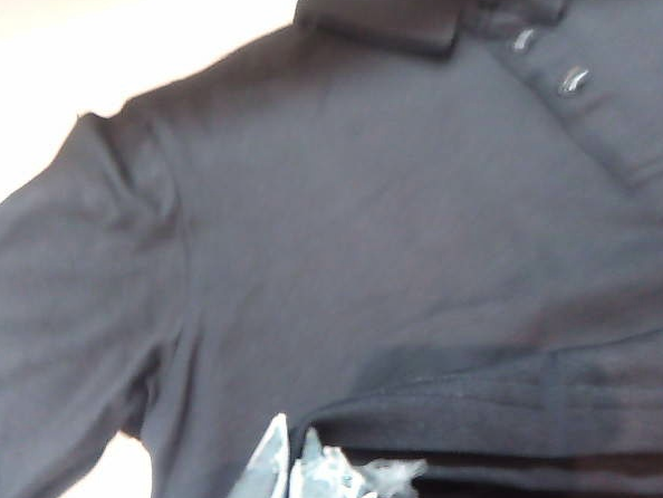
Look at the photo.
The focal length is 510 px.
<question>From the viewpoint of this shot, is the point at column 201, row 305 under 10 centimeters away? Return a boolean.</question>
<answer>false</answer>
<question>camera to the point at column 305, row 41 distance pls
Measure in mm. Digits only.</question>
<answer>321</answer>
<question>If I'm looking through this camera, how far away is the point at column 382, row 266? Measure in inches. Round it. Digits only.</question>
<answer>9</answer>
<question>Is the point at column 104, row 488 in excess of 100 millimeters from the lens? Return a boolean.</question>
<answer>true</answer>
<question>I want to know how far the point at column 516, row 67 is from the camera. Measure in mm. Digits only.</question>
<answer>280</answer>
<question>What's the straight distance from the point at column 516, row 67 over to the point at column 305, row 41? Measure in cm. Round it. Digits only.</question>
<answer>13</answer>
